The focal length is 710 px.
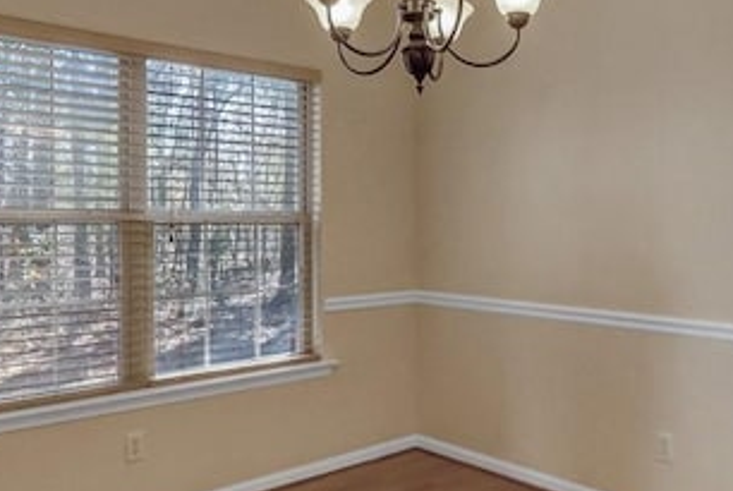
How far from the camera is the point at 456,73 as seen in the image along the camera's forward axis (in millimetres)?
3908

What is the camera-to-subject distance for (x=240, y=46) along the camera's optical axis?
3.51 m

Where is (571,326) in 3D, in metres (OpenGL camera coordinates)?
(1.02, -0.40, -3.38)

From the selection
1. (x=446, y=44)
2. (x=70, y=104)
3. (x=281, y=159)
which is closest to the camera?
(x=446, y=44)

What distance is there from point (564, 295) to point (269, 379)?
1.53 m

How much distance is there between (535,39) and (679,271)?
1374 millimetres

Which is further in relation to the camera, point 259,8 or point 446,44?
point 259,8

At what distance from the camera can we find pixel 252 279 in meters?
3.69

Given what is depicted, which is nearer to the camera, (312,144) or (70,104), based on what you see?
(70,104)

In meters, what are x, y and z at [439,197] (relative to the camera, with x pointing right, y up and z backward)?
(0.44, 0.28, -4.07)

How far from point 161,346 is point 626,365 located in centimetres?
213

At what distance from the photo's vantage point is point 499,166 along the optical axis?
3702 mm

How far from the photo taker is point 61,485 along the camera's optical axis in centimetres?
314

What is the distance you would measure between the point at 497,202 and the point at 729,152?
1292 mm

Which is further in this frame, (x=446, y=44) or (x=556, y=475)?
(x=556, y=475)

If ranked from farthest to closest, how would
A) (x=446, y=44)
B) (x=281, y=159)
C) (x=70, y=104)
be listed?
1. (x=281, y=159)
2. (x=70, y=104)
3. (x=446, y=44)

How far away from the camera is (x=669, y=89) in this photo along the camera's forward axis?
2.90m

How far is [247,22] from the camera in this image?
353 centimetres

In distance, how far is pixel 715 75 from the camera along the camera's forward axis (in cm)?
273

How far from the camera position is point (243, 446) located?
142 inches

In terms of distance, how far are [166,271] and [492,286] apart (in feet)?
5.38

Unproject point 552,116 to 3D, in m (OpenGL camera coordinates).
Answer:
(0.94, 0.65, -3.41)

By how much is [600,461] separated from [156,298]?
2188mm
